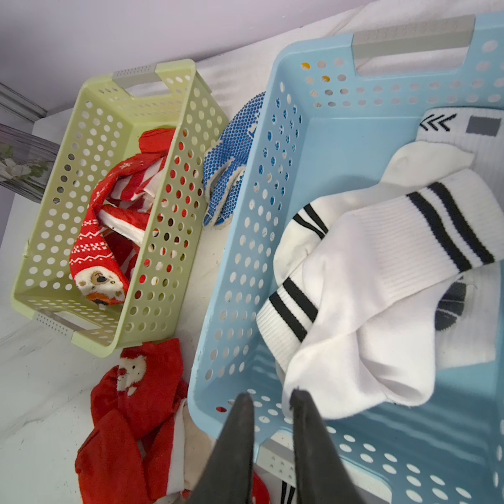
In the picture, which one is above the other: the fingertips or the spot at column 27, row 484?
In the picture, the fingertips are above the spot at column 27, row 484.
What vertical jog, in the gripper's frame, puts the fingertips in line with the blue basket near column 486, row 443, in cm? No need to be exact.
The gripper should go 12cm down.
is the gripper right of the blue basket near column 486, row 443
no
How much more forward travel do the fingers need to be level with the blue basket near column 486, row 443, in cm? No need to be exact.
6cm in the pointing direction.
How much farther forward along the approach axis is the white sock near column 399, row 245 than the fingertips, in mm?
It's 122mm.
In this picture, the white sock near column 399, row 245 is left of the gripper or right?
Right, as far as I can tell.
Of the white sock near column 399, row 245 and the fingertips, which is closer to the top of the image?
The white sock near column 399, row 245 is nearer the top of the image than the fingertips.
